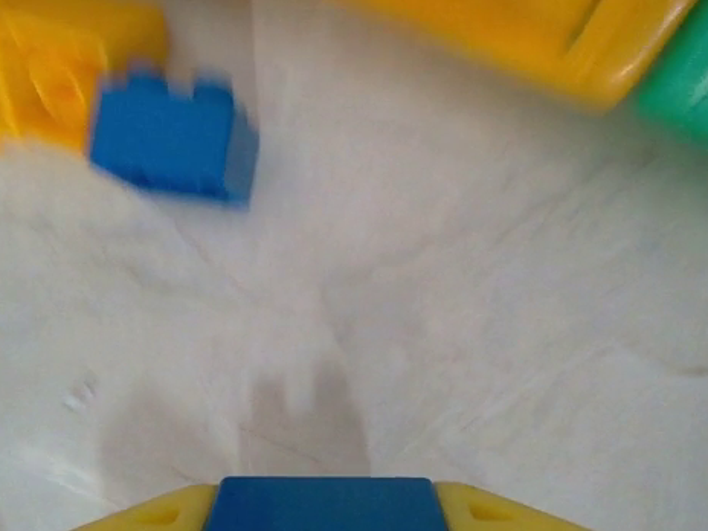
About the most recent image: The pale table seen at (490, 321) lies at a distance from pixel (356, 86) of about 2.8 in.
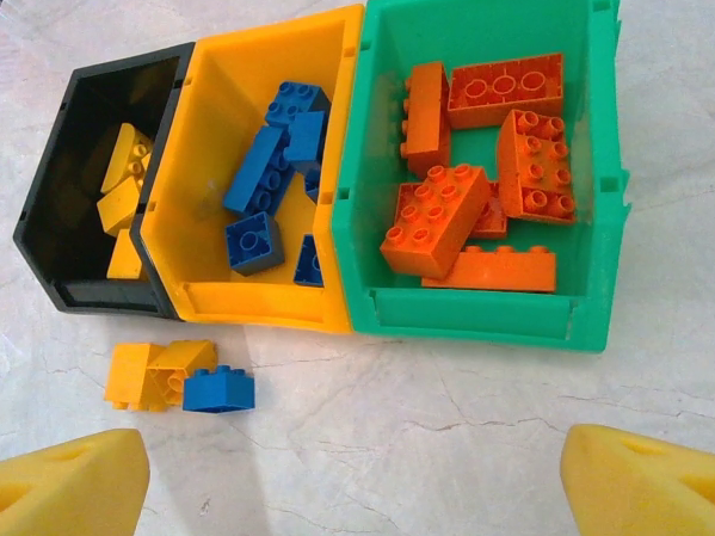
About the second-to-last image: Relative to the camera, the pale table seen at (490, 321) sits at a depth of 6.1 in.
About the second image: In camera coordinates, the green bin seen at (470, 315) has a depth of 8.8 in.
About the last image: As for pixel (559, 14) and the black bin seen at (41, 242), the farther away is the black bin seen at (41, 242).
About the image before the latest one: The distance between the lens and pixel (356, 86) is 6.3 in.
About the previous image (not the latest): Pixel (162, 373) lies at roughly 6.1 in from the camera.
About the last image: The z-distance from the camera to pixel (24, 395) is 14.6 in.
